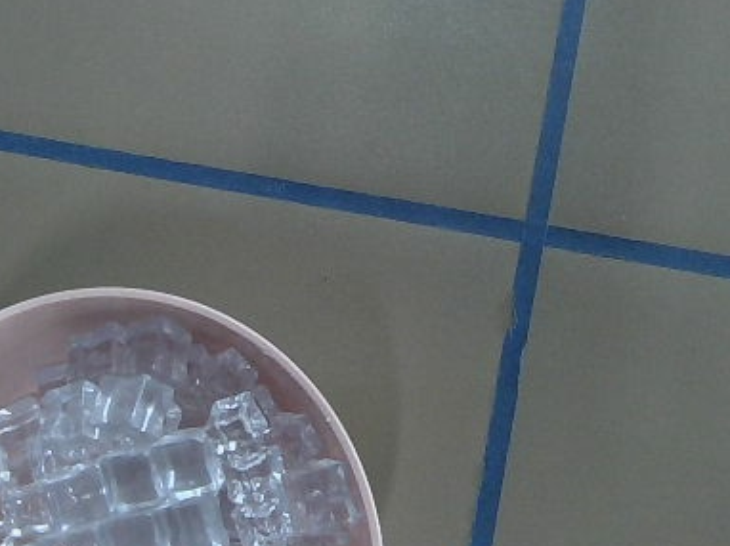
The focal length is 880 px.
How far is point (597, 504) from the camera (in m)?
0.387
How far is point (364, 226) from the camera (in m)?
0.412
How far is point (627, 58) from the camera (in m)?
0.408
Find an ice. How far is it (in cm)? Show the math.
Pixel: (184, 461)
Edges: (175, 433), (195, 493)
Size in pixels = √((195 - 175)² + (493 - 433)²) = 63 px
Physical size ≈ 2.5 cm
Depth = focal length · physical size / size in pixels = 880 · 2.5 / 63 = 34.9 cm
